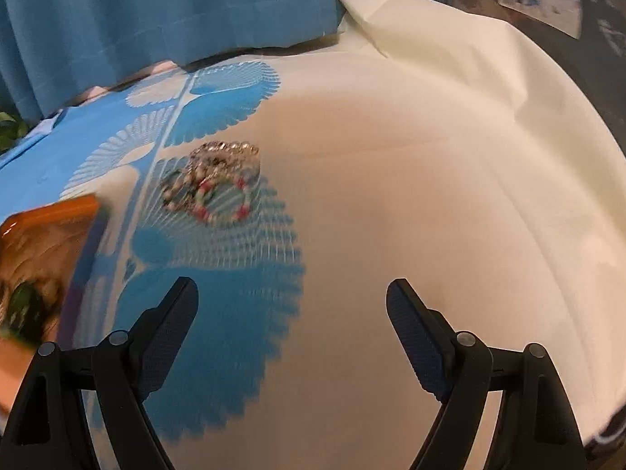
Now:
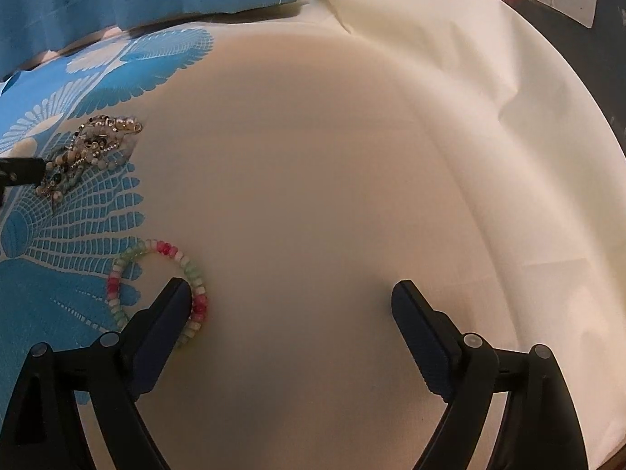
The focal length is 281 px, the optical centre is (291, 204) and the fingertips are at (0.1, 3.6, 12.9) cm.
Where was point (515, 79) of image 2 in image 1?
[525, 87]
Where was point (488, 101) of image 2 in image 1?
[506, 108]
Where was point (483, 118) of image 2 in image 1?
[503, 122]
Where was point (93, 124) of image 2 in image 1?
[207, 149]
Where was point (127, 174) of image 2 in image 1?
[263, 187]
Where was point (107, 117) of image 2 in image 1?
[222, 142]
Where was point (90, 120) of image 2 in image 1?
[204, 146]
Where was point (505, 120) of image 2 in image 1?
[520, 121]
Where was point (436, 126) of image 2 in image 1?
[470, 132]
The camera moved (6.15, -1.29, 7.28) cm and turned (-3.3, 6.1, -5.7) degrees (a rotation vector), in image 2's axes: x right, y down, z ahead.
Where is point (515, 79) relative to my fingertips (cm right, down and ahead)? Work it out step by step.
Match in image 1: (525, 87)
Lens distortion: too large to triangulate
Depth by eye ≈ 18.1 cm
Right of the camera ≈ 21.3 cm
Down from the camera ≈ -11.9 cm
From the fingertips = (right, down, depth) − fingertips = (21.3, -11.9, 18.1) − (0.1, 3.6, 12.9) = (21.2, -15.5, 5.2) cm
Between the fingers? no
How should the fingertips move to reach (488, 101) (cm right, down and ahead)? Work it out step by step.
Match in image 1: (506, 108)
Lens distortion: too large to triangulate
Depth by eye ≈ 20.8 cm
Right of the camera ≈ 19.1 cm
Down from the camera ≈ -9.9 cm
From the fingertips = (right, down, depth) − fingertips = (19.1, -9.9, 20.8) − (0.1, 3.6, 12.9) = (19.0, -13.5, 7.9) cm
Between the fingers? no
